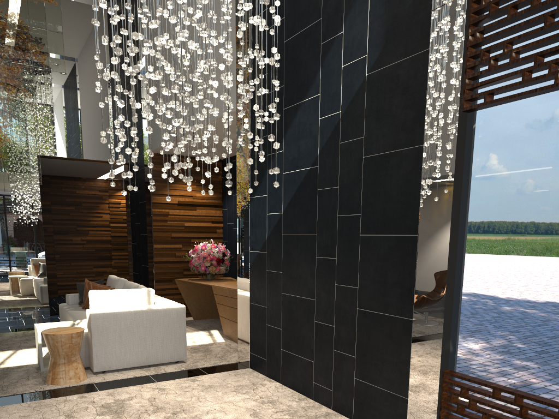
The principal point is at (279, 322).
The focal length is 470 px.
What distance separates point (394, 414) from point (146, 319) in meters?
2.96

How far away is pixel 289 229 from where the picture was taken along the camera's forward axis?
4354mm

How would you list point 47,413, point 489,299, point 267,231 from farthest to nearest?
1. point 267,231
2. point 47,413
3. point 489,299

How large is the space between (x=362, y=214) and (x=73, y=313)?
444 cm

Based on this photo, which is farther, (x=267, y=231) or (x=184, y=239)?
(x=184, y=239)

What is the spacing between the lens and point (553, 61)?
84.8 inches

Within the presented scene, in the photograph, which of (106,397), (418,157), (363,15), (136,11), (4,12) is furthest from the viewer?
(136,11)

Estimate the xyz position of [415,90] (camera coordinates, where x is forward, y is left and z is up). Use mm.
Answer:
(2978, -858, 1470)

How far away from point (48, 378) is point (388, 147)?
3784mm

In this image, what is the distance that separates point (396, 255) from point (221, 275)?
5805 mm

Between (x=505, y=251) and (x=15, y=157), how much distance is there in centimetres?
727

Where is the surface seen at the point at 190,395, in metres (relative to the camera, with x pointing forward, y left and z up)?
(4.34, 0.82, -0.68)

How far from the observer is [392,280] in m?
3.29

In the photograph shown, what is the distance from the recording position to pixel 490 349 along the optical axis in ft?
8.78

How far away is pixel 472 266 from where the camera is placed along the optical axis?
273cm

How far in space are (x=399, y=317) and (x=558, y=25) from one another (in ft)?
5.85

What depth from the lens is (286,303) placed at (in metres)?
4.50

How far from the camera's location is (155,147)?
7.43 meters

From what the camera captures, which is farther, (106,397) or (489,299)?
(106,397)

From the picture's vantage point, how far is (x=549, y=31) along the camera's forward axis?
220cm

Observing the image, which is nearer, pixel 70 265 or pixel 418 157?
pixel 418 157

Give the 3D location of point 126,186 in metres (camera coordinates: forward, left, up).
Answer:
(9.10, 2.96, 2.64)

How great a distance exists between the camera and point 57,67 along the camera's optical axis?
7235mm
